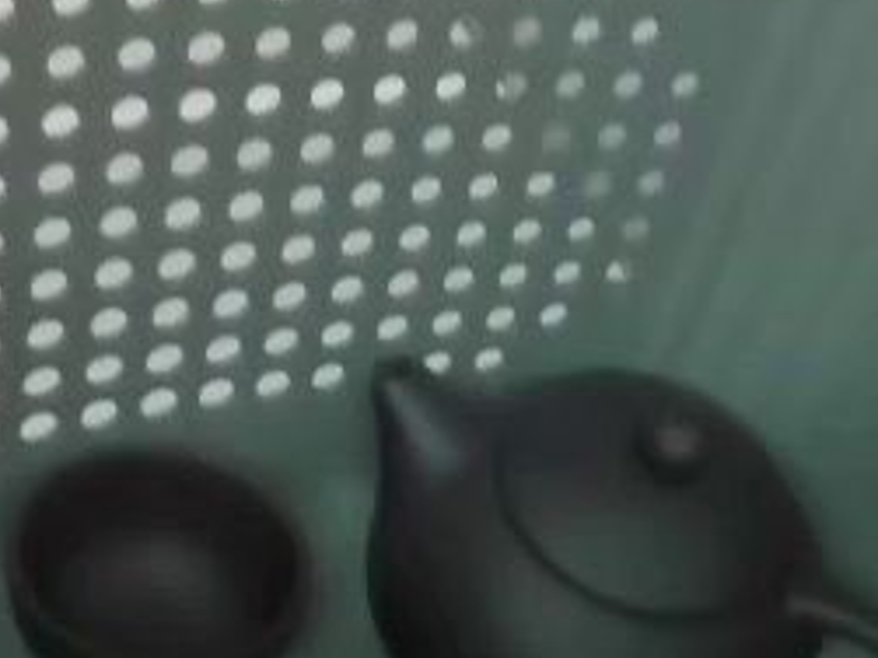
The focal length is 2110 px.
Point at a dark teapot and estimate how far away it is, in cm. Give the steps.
Position in the image: (603, 593)
Endpoints: (368, 574), (837, 590)
Size in pixels = √((837 − 368)² + (590 − 574)²) = 469 px
Physical size ≈ 8.2 cm
Distance = focal length × physical size / size in pixels = 2110 × 8.2 / 469 = 36.9 cm
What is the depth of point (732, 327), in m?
0.40
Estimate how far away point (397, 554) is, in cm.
35.8
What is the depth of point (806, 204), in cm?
37.4
